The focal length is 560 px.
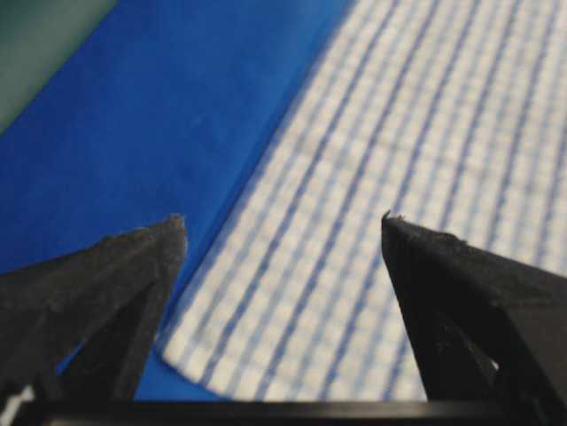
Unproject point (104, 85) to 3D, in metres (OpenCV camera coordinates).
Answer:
(-0.108, -0.078, 0.358)

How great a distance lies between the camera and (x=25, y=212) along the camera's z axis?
1.017 ft

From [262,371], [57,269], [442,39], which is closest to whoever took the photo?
[57,269]

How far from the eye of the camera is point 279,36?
383 millimetres

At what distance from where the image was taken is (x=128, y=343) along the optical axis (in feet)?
0.431

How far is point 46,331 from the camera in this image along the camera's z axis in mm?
90

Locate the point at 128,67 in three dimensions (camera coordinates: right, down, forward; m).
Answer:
(-0.094, -0.093, 0.367)

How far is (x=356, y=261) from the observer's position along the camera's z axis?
291mm

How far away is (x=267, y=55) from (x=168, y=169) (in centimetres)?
11.0

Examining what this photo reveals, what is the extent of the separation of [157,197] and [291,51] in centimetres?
14.1

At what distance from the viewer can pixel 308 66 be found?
1.211ft

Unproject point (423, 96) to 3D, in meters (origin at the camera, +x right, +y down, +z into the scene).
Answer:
(0.094, -0.071, 0.354)

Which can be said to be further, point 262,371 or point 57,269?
point 262,371

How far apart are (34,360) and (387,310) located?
0.210 metres

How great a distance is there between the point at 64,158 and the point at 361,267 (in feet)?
0.594

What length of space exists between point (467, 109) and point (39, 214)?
259mm

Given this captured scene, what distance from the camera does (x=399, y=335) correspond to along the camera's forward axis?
10.58 inches

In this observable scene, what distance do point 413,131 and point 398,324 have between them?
12.4 centimetres

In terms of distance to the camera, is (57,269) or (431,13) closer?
(57,269)

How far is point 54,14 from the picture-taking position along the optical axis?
0.383 metres

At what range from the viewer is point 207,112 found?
0.346 m

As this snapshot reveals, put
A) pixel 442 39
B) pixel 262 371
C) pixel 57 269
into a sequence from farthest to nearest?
pixel 442 39, pixel 262 371, pixel 57 269

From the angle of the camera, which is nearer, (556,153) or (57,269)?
(57,269)
